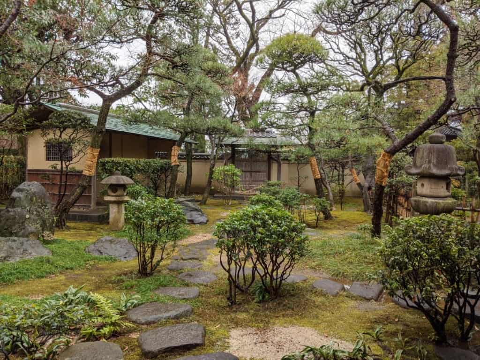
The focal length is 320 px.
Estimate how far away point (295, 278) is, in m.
4.566
